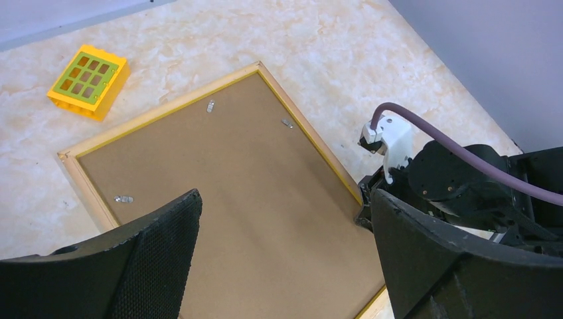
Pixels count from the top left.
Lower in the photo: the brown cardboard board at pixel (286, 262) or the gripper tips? The brown cardboard board at pixel (286, 262)
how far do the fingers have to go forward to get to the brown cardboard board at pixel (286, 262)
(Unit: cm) About 7.3 cm
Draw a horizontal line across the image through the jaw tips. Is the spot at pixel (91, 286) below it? Yes
